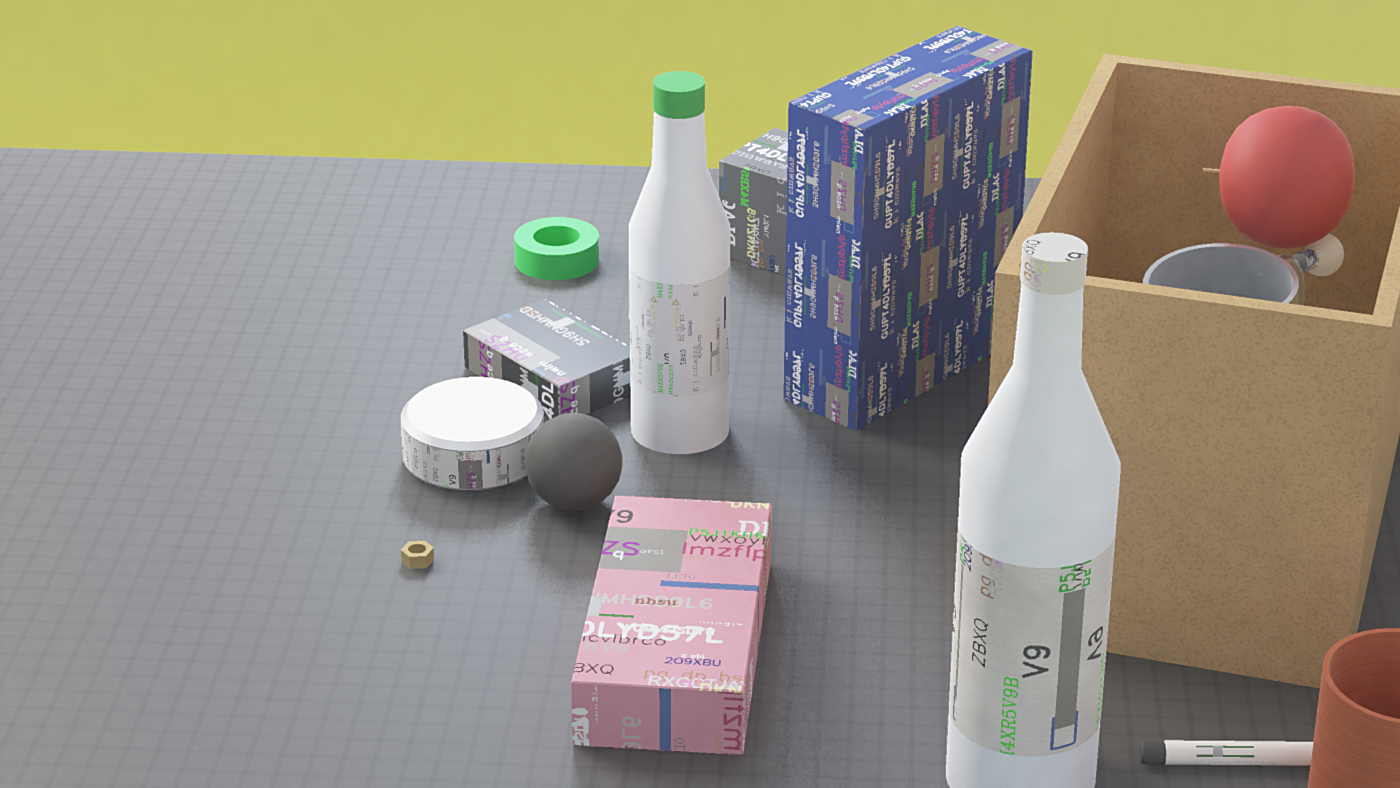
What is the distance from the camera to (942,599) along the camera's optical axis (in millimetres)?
1668

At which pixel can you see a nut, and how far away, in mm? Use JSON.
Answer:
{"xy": [417, 554], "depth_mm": 1693}

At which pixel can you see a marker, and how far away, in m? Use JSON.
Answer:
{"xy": [1225, 753], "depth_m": 1.527}

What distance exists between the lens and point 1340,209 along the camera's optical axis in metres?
1.67

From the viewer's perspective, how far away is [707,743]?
1.54m

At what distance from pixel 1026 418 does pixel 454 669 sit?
1.242 feet

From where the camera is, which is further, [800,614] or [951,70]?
[951,70]

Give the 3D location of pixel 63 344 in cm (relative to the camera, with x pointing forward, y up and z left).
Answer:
(192.8, 3.2, 41.0)

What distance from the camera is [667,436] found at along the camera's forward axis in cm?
180.2

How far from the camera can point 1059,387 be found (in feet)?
4.58

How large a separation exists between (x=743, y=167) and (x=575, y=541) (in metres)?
0.38

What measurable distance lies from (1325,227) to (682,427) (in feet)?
1.30

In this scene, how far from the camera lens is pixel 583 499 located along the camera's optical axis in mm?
1725

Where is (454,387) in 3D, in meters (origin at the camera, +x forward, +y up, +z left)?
(1.807, 0.004, 0.148)

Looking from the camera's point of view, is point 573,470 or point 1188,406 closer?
point 1188,406

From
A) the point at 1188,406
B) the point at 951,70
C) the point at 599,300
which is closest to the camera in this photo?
the point at 1188,406

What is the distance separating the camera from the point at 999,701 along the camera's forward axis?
57.55 inches

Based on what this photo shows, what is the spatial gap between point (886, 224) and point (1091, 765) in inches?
16.16

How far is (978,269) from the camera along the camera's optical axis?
187.2cm
